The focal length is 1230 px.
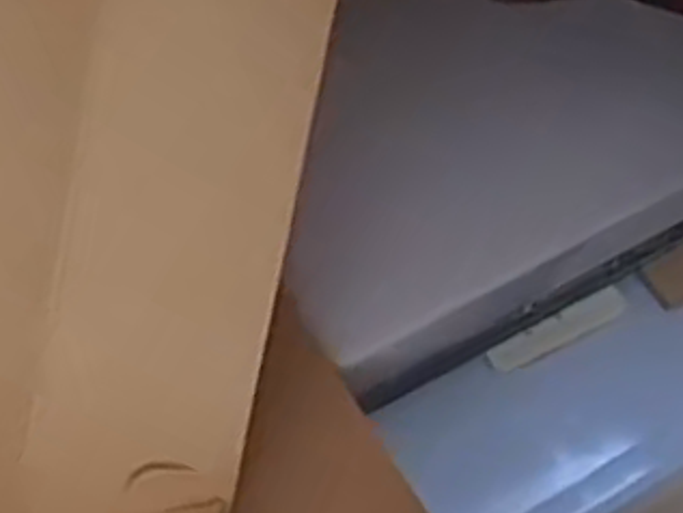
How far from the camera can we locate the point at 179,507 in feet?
1.12

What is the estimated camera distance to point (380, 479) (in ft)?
1.21

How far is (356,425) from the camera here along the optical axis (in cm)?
37.4

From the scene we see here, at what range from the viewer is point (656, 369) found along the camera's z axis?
0.91 metres

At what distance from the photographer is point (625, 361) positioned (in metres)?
0.92

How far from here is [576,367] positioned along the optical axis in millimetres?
926

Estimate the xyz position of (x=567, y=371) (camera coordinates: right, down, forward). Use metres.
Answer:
(0.172, 0.087, 0.930)

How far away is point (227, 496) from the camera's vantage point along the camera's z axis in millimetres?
346

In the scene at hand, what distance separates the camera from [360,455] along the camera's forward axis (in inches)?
14.62

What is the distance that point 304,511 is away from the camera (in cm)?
36.0
